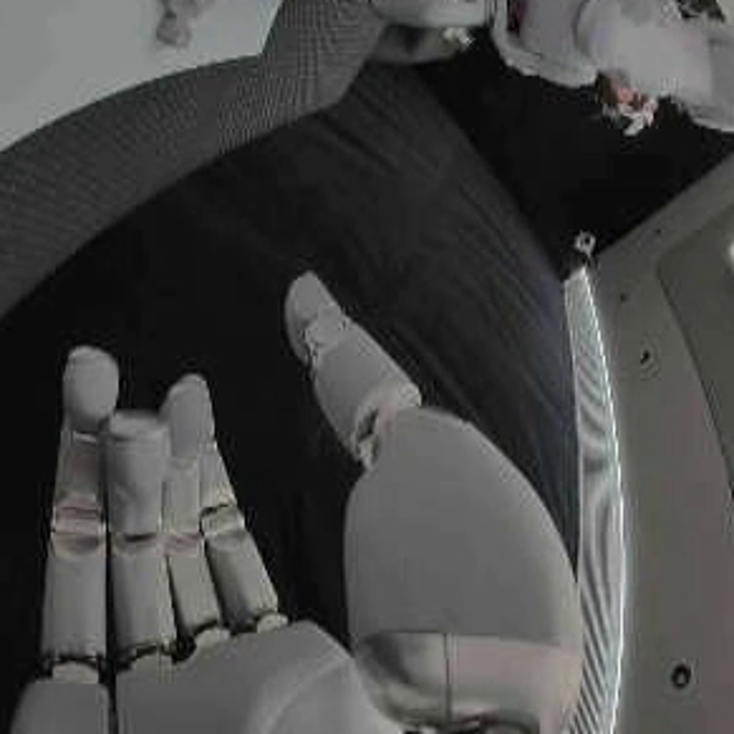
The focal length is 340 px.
Work out how far pixel 74,187 is from the camera's viewpoint. In cm, please. Answer: approximately 19.4 cm
Work out how far pixel 147,87 is from the camera's viewpoint. In cm, please. Answer: approximately 20.7 cm
Work out how far pixel 99,92 is from the camera's viewpoint. In cm, please. Answer: approximately 16.1 cm
Work out how far pixel 228,97 is from the camera's viewpoint. In cm, please. Answer: approximately 33.3 cm
Work out how far pixel 225,114 is from the camera's viewpoint. In cm, please. Answer: approximately 35.5 cm
Work out how far pixel 268,64 is from the camera's viewpoint. In cm, please. Answer: approximately 36.3 cm
Pixel 18,253 — depth, in cm? Answer: approximately 16.5 cm
Distance between pixel 225,114 and pixel 228,97 please
In cm, please. Answer: approximately 2.5 cm
